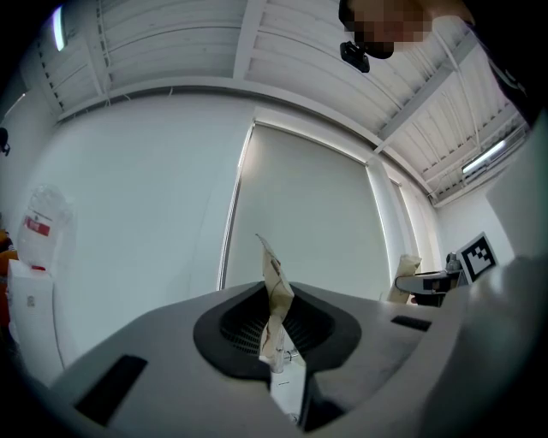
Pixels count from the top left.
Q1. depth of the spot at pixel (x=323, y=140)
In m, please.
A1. 1.341

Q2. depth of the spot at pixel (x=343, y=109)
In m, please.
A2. 1.188

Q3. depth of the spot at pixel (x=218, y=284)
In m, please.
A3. 0.538

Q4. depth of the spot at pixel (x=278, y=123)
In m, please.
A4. 1.194

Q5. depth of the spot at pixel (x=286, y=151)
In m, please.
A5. 1.129

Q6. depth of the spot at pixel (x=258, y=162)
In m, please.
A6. 0.979

